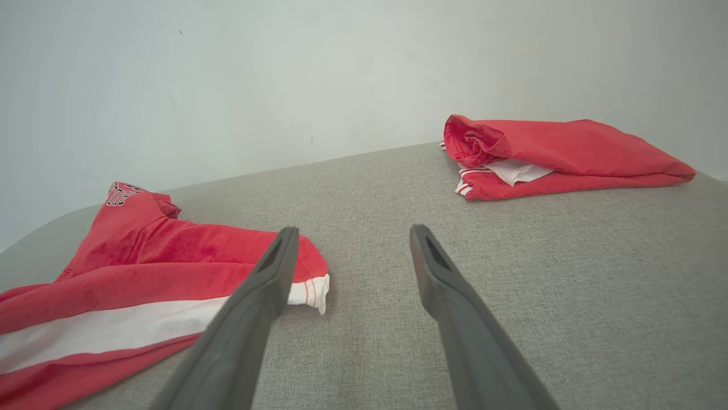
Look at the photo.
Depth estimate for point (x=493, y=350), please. The depth is 6.3 cm.
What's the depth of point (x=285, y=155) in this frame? Approximately 62.7 cm.
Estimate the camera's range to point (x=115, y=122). The camera is 59.5 cm from point (x=115, y=122).
